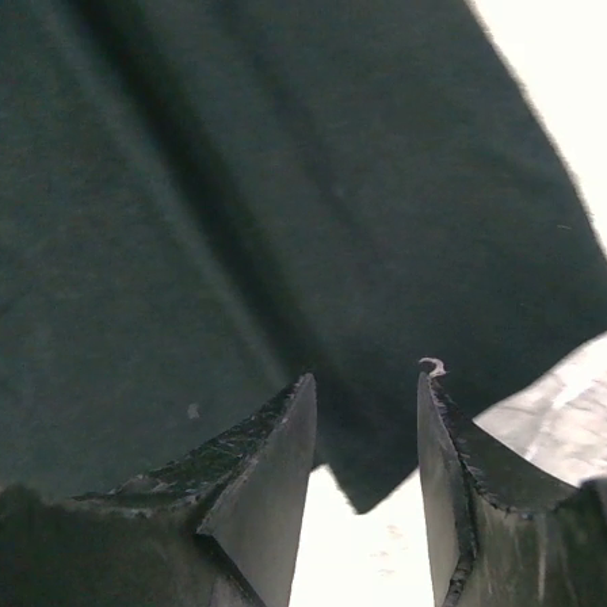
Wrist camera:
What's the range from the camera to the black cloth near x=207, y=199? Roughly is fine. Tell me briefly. About 0.16 m from the camera.
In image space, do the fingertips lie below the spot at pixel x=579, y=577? No.
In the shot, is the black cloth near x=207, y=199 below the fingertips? No.
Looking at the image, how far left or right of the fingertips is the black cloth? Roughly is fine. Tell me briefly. From here, 0.05 m left.
